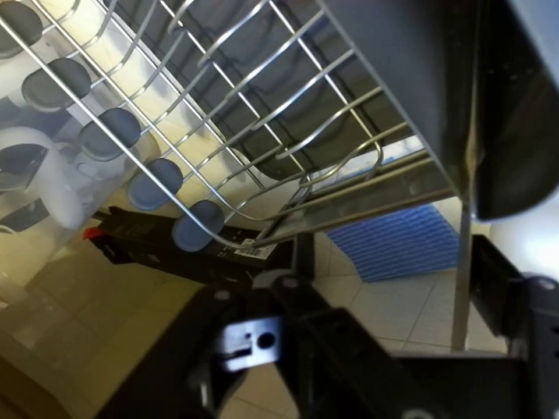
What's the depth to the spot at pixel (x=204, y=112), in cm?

43.4 cm.

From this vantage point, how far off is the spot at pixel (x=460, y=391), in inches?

3.3 in.

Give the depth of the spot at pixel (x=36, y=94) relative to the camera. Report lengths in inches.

15.4 in.

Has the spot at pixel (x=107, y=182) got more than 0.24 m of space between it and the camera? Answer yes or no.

Yes.

